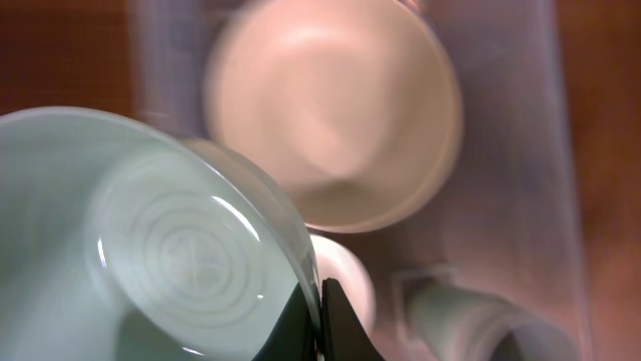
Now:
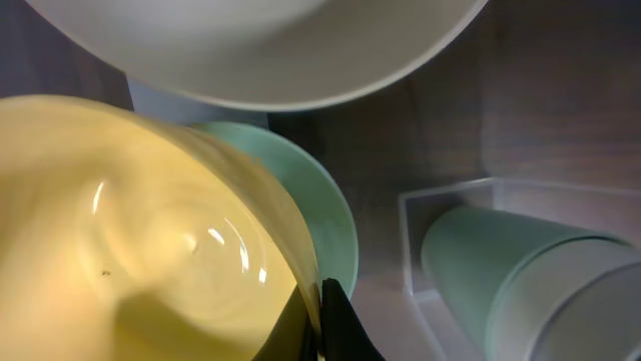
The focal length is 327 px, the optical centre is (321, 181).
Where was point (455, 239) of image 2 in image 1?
[429, 302]
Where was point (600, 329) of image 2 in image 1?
[488, 337]
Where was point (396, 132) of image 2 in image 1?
[391, 236]
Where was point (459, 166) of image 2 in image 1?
[431, 257]
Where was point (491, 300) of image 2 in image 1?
[446, 333]
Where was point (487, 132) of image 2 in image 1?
[446, 236]
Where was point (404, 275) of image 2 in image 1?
[399, 330]
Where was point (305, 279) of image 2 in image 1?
on the gripper
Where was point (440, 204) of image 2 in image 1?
[420, 281]
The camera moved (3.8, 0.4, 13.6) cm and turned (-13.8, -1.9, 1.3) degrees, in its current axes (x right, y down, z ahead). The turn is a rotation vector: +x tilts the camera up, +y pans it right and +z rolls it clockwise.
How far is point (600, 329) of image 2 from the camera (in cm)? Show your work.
Same point in image 1: (488, 337)
Lens distortion: small
With the camera's turn undone = (488, 337) rotated by (13.8, 1.9, -1.3) degrees = (491, 247)
Disparity in x = 491 - 600 = -109 px
Pixels from centre = 491 - 321 = 170 px
Depth = (focal length * move right - pixels from centre * move ahead) / disparity = (327 * 3.8 - 170 * 13.6) / (-109) = (1242.6 - 2312) / (-109) = -1069.4 / (-109) = 9.8 cm
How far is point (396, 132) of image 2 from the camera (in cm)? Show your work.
Same point in image 1: (391, 236)
Lens distortion: small
With the camera's turn undone = (391, 236) rotated by (13.8, 1.9, -1.3) degrees = (402, 155)
Disparity in y = 155 - 132 = 23 px
Pixels from centre = 155 - 181 = -26 px
Depth = (focal length * move down - pixels from centre * move ahead) / disparity = (327 * 0.4 - (-26) * 13.6) / 23 = (130.8 - (-353.6)) / 23 = 484.4 / 23 = 21.1 cm
